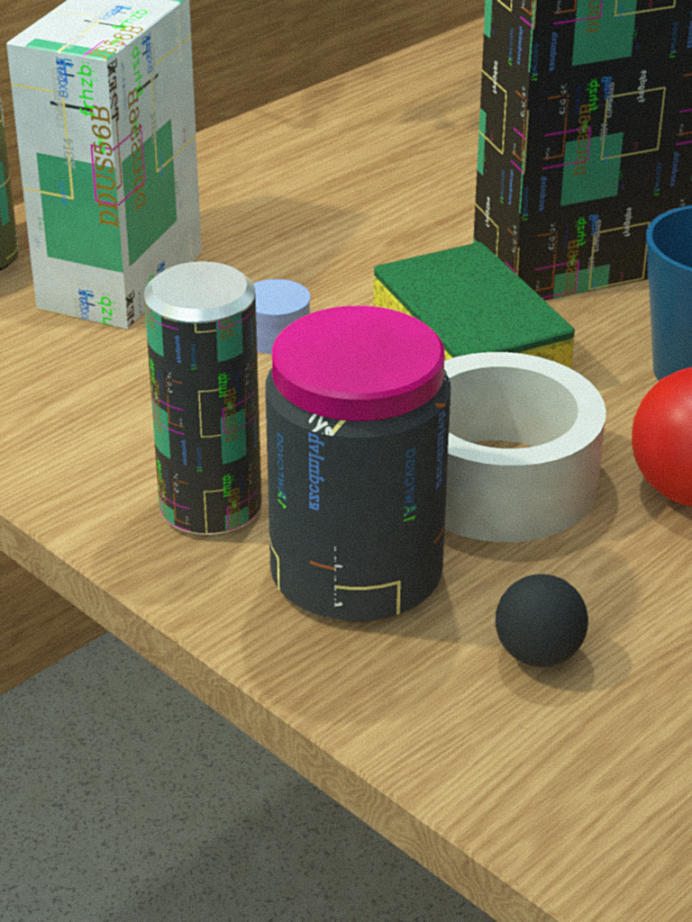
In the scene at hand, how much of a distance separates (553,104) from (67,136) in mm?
277

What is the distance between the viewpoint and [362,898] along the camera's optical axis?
5.255 feet

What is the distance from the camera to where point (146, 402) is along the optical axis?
3.325ft

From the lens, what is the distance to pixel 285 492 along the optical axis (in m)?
0.829

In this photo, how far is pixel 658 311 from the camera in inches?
39.42

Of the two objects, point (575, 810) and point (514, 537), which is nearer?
point (575, 810)

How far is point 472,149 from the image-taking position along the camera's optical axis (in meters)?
1.276

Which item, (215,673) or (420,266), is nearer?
(215,673)

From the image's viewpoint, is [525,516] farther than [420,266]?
No

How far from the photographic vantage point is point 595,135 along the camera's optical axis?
105.0cm

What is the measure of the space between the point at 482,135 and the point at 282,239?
6.15 inches

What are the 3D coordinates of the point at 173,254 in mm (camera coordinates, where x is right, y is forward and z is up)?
(-107, 1112, 128)

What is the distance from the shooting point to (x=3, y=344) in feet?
3.488

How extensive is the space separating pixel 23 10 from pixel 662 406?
0.787 m

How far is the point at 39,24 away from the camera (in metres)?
1.015

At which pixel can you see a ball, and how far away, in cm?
(541, 620), 80.9 cm

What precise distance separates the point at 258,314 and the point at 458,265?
123 mm

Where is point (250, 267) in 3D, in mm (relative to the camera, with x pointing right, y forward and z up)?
(-60, 1138, 122)
